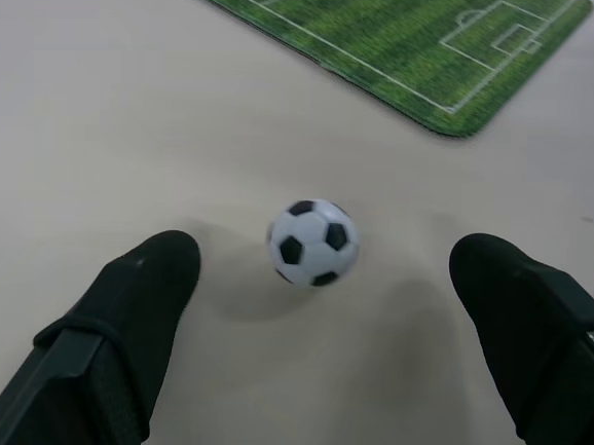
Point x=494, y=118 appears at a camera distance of 6.5 inches.
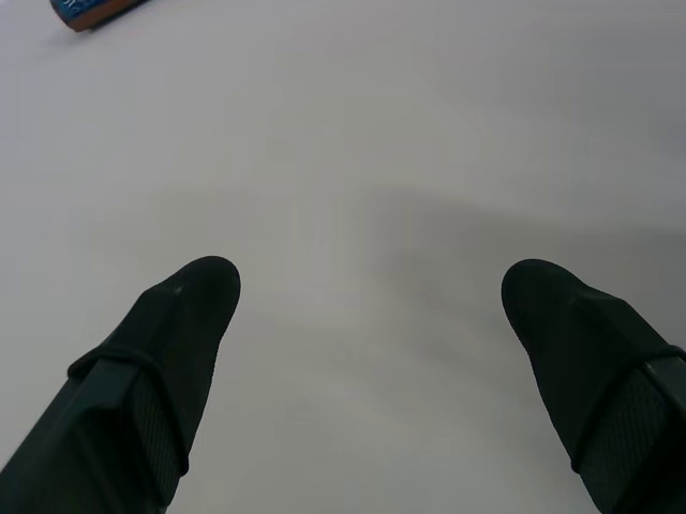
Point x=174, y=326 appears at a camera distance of 2.7 inches.
